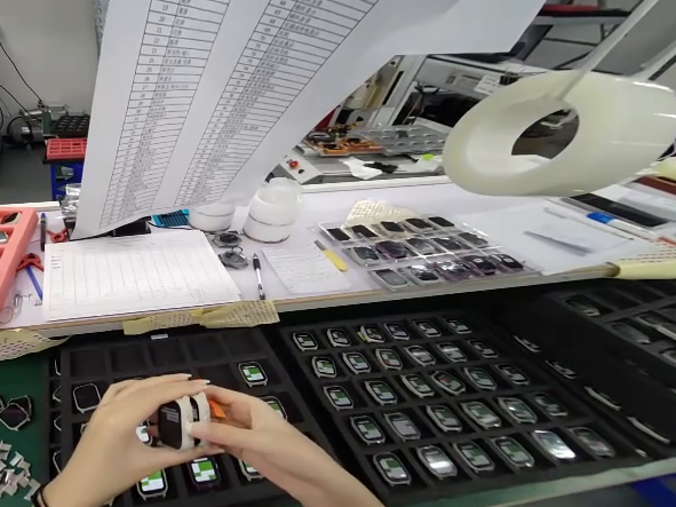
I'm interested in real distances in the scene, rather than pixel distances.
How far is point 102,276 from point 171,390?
13.07 inches

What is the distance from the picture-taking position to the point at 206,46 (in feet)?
0.665

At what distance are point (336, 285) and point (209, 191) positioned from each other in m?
0.382

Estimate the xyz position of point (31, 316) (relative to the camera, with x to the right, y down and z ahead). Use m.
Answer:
(-0.392, 0.123, 0.392)

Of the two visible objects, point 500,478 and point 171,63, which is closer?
point 171,63

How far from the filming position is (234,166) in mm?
327

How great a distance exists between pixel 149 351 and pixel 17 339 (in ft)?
0.764

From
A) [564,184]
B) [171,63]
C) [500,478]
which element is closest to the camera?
[171,63]

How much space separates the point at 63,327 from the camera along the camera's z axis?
411 millimetres

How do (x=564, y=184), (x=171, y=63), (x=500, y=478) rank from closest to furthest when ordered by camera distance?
(x=171, y=63)
(x=564, y=184)
(x=500, y=478)

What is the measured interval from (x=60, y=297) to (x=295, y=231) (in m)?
0.474

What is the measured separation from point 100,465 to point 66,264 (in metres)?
0.413

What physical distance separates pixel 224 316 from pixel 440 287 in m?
0.363

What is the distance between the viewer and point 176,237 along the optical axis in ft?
2.124

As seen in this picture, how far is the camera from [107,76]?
14.8cm

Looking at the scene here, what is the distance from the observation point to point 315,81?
285 mm

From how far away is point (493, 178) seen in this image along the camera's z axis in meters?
0.422

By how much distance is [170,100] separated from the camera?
0.207 meters

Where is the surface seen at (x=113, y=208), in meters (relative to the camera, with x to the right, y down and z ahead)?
(-0.149, -0.044, 0.233)

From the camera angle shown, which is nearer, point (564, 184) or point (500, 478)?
point (564, 184)

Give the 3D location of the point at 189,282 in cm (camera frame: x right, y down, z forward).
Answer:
(-21.0, 6.3, 55.0)

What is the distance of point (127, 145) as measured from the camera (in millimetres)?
197
